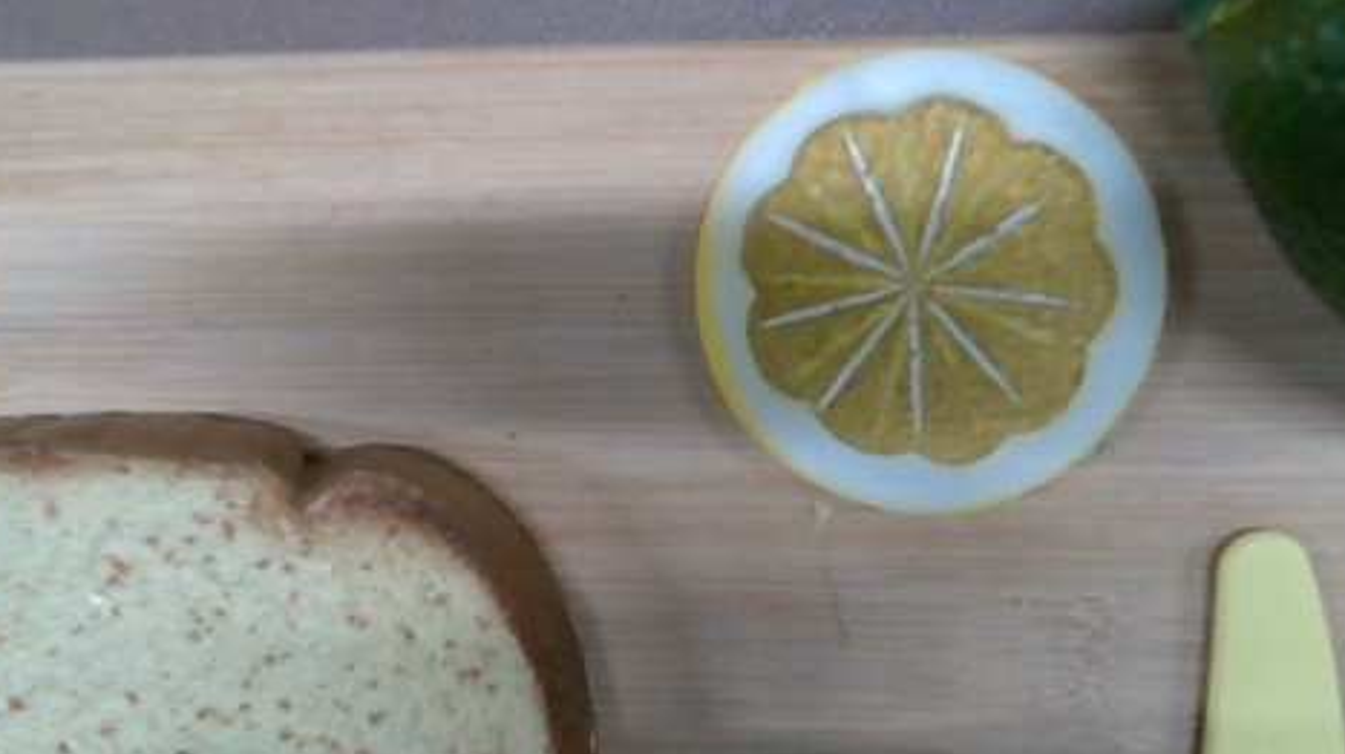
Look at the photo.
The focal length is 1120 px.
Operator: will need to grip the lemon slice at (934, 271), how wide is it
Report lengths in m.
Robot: 0.058 m wide.
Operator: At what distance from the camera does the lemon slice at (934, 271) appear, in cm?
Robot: It's 13.9 cm away.
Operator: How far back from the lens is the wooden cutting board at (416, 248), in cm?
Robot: That's 14.7 cm.
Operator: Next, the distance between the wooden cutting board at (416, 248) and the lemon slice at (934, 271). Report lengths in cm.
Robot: My estimate is 6.7 cm.
